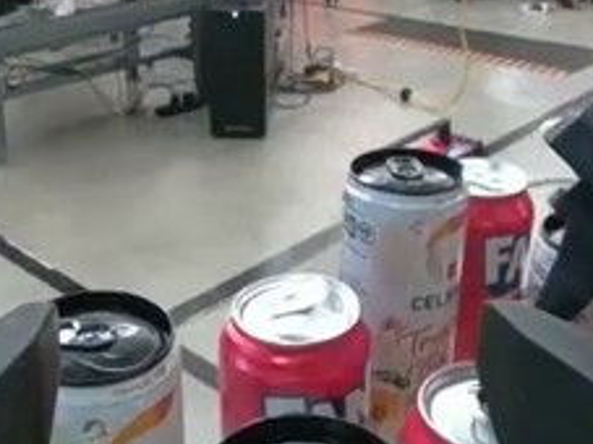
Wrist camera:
the depth at the spot at pixel (19,35)? Roughly is fine.
Answer: 3.3 meters
Depth estimate for the spot at pixel (544,6), please. Roughly is fine.
Answer: 5.5 meters
Is it the spot at pixel (312,218) or the spot at pixel (406,257) that's closer to the camera?
Answer: the spot at pixel (406,257)
Tell me the distance between the camera and the spot at pixel (144,241). Roughly is fine.
Answer: 2.8 meters
how far apart the spot at pixel (144,241) and the spot at pixel (312,218)
Roughly is fine.
Answer: 0.6 meters
The spot at pixel (304,259) to the spot at pixel (544,6), how far? Roughly is fine.
Answer: 3.5 meters
Guess how far the spot at pixel (304,259) is from the lens. Roughly is fine.
Answer: 2.7 meters
Depth to the spot at pixel (283,218), please. Roughly is fine.
Answer: 3.0 meters
